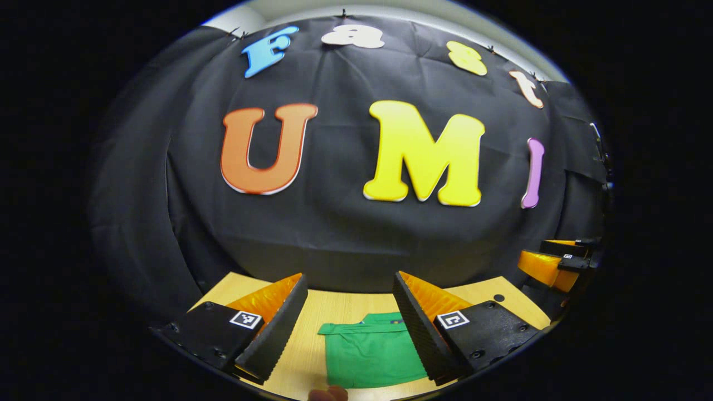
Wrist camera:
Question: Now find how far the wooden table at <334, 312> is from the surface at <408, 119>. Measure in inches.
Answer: 24.0

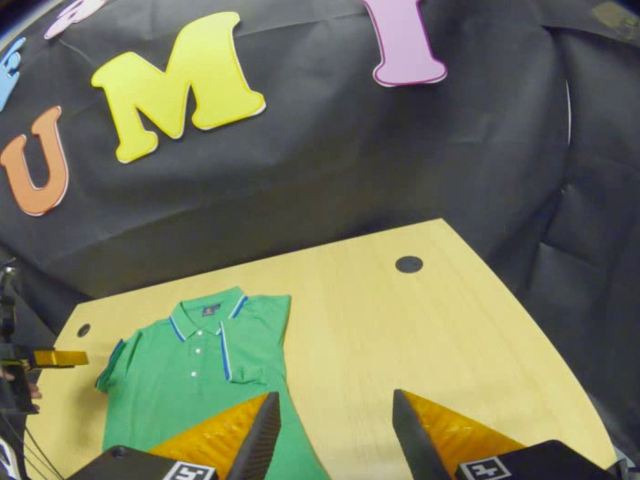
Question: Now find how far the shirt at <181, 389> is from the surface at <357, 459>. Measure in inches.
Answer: 11.7

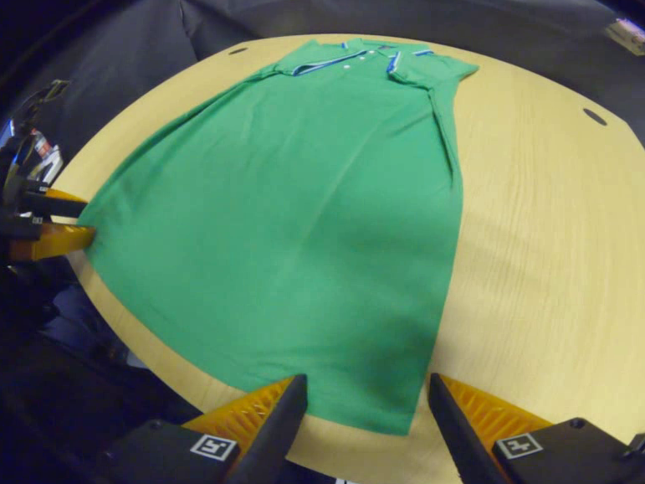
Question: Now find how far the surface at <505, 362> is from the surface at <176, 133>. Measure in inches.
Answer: 15.9

